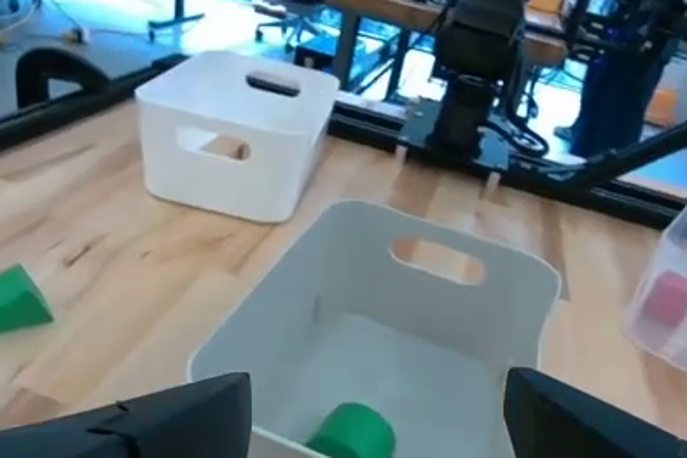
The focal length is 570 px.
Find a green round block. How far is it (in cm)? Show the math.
Position in the image: (352, 436)
Edges: (324, 419), (393, 454)
Size in the image = √((393 - 324)² + (454 - 419)²) = 77 px
Physical size ≈ 3.8 cm
Depth = focal length × physical size / size in the image = 570 × 3.8 / 77 = 28.1 cm
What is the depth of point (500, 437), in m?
0.30
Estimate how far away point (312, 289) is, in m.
0.34
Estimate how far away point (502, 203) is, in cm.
59.9
